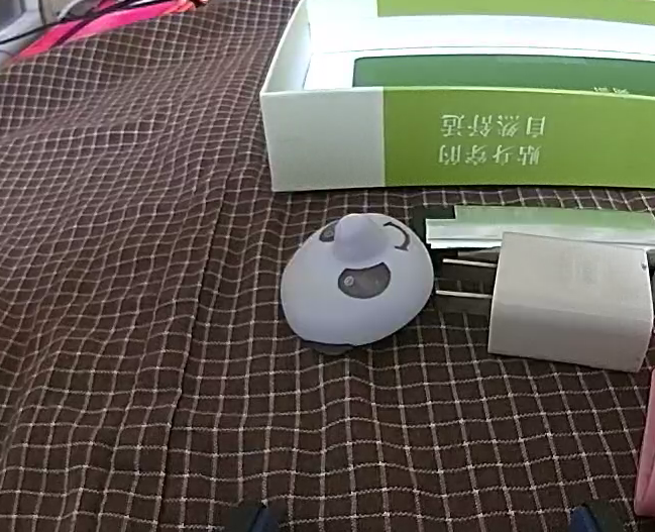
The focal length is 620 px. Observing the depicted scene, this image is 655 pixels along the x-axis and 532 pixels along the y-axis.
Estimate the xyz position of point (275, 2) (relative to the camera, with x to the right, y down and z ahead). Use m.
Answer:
(-0.037, -0.164, 0.363)

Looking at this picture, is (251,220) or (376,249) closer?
(376,249)

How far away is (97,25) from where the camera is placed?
18.13 inches

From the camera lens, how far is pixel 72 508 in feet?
0.40

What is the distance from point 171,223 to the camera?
207 mm

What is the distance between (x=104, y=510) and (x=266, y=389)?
0.160 feet

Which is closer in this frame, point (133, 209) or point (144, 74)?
point (133, 209)

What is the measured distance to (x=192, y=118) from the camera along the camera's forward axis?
264mm

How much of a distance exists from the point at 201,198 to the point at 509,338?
120mm

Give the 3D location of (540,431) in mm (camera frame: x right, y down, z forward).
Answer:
(47, 37, 129)

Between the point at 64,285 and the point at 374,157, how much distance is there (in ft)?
0.36

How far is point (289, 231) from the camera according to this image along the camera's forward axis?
0.20m

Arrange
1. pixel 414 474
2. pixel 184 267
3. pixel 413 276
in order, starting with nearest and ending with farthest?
pixel 414 474, pixel 413 276, pixel 184 267

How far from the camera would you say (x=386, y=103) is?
184mm

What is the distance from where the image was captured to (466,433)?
0.13 m

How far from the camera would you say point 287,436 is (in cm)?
13.6

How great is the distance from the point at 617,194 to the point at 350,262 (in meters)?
0.11

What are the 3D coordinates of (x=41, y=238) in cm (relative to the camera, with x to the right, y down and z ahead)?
(-10.8, -1.3, 21.7)

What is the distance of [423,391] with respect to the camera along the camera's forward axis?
0.14 metres

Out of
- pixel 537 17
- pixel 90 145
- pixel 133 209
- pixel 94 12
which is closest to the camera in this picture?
pixel 133 209

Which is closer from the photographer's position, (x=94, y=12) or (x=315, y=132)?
(x=315, y=132)

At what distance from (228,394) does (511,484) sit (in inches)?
2.77
